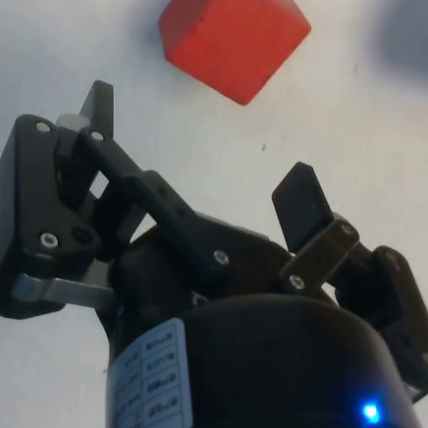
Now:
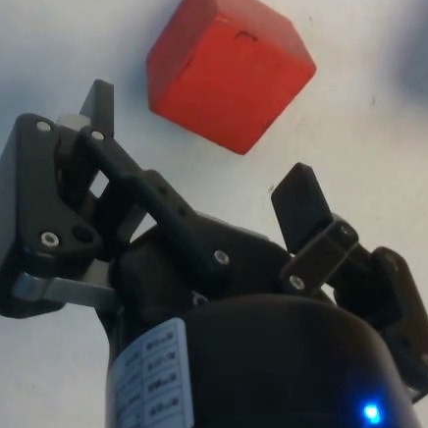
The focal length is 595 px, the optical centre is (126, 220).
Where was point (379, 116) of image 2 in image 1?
[360, 81]
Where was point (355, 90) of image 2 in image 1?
[340, 56]
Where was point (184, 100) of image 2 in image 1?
[196, 50]
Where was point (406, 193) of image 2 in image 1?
[381, 154]
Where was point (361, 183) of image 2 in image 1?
[342, 142]
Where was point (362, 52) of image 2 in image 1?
[348, 21]
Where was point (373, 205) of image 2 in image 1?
[351, 164]
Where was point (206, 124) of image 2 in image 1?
[214, 72]
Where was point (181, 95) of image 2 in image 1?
[194, 45]
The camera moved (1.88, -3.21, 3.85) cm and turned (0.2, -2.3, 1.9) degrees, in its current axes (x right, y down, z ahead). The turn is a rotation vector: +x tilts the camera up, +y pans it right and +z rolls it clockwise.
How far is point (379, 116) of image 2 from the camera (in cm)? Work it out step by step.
Same point in image 1: (360, 81)
Lens distortion: small
Corrected for the turn = (360, 81) rotated by (-0.2, 2.3, -1.9) degrees = (383, 73)
Parallax in y = 73 - 116 = -43 px
Pixels from centre = 73 - 220 = -147 px
Depth = (focal length × move down - pixels from centre × move ahead) / parallax = (595 × (-3.21) - (-147) × 3.85) / (-43) = (-1909.95 - (-565.95)) / (-43) = -1344 / (-43) = 31.3 cm
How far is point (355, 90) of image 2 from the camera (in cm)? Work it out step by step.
Same point in image 1: (340, 56)
Lens distortion: small
Corrected for the turn = (340, 56) rotated by (-0.2, 2.3, -1.9) degrees = (362, 48)
Parallax in y = 48 - 90 = -42 px
Pixels from centre = 48 - 220 = -172 px
Depth = (focal length × move down - pixels from centre × move ahead) / parallax = (595 × (-3.21) - (-172) × 3.85) / (-42) = (-1909.95 - (-662.2)) / (-42) = -1247.75 / (-42) = 29.7 cm
